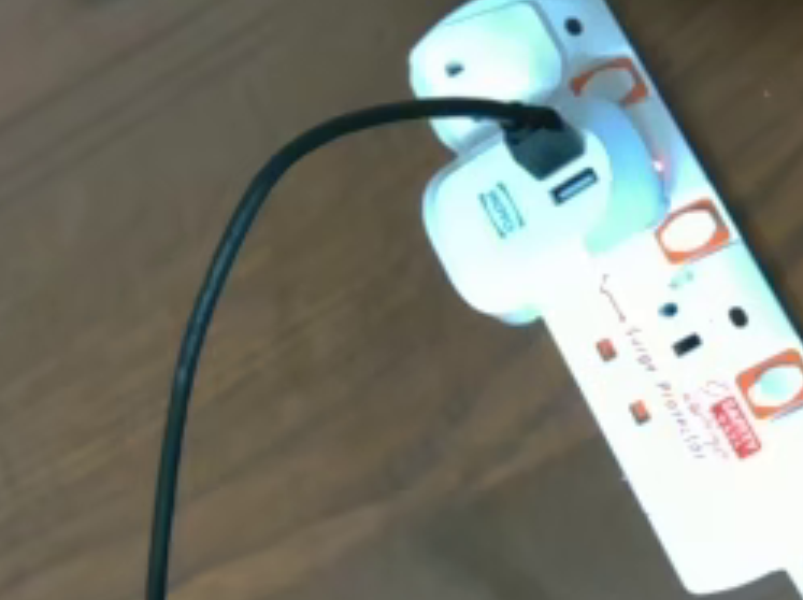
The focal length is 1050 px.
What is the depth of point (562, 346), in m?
0.330
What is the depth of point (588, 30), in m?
0.338
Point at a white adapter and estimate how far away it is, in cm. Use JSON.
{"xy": [594, 246], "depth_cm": 29.9}
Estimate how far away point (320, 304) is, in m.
0.383
